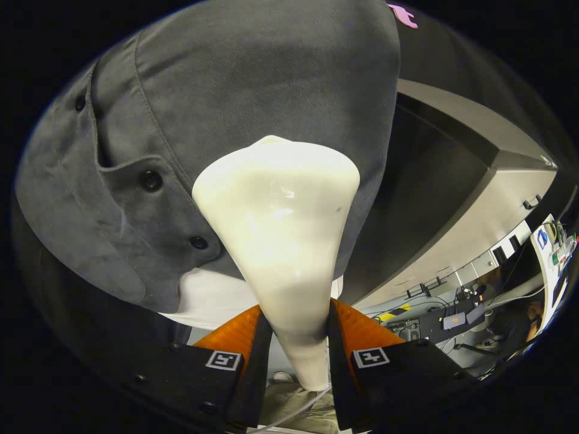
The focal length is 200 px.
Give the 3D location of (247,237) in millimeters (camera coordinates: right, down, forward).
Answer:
(-26, 15, 120)

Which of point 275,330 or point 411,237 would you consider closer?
point 275,330

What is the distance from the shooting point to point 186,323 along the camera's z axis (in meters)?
0.26

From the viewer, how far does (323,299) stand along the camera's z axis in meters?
0.12

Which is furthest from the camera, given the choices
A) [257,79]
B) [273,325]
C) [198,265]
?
[198,265]

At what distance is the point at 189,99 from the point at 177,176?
0.188 feet

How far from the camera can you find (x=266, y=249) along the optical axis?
118 millimetres

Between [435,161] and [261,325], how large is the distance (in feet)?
0.56

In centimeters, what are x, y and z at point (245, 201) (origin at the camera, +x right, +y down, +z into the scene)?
(-2.6, -1.1, 11.7)

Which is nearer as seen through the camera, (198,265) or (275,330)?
(275,330)

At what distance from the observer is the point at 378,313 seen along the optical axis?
1.08 metres

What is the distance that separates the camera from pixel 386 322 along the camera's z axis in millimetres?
1044

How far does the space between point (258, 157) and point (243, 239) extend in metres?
0.06

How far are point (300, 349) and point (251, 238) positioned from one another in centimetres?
10.0

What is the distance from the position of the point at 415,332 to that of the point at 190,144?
106.7 centimetres

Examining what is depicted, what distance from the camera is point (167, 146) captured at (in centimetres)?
9.6

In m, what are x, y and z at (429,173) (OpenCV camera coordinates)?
(0.099, -0.037, 0.113)

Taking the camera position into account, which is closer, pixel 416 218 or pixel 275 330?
pixel 275 330

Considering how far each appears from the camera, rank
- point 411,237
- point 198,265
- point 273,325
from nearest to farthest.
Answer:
point 273,325, point 411,237, point 198,265

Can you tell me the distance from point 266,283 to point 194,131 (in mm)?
115

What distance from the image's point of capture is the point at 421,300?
1.05 m

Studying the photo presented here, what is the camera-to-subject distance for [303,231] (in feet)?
0.39

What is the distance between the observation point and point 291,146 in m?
0.11
